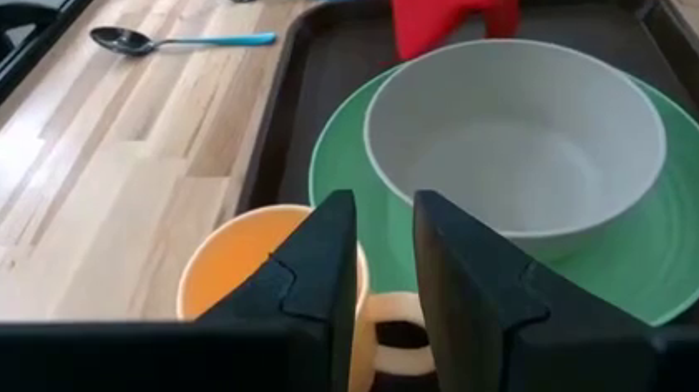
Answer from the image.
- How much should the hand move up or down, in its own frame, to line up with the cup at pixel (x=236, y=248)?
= Down: 9.1 cm.
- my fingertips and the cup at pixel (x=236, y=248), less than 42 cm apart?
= Yes.
